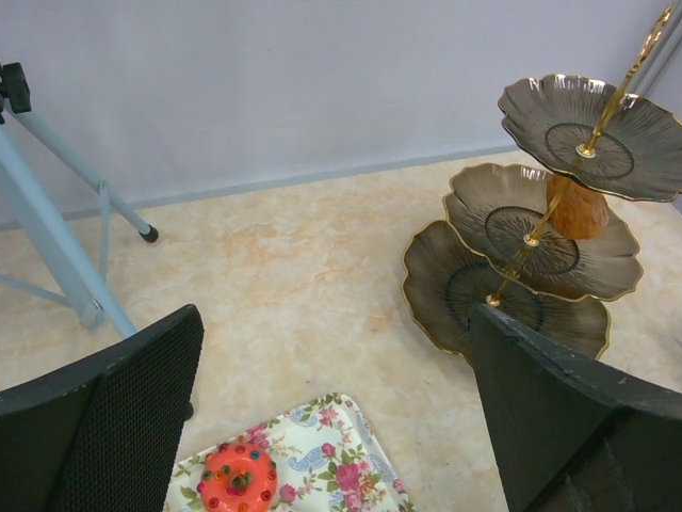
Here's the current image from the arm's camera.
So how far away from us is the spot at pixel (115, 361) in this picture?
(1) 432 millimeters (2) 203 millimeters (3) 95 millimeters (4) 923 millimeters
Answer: (3) 95 millimeters
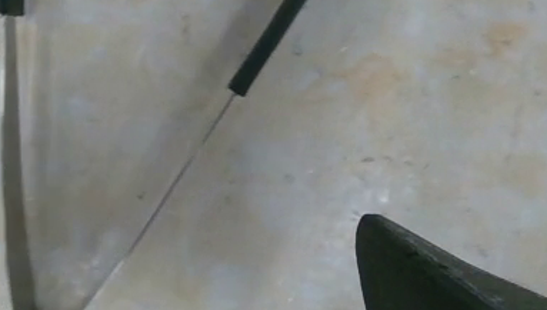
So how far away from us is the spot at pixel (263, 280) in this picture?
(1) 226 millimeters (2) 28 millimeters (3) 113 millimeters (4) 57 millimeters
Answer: (1) 226 millimeters
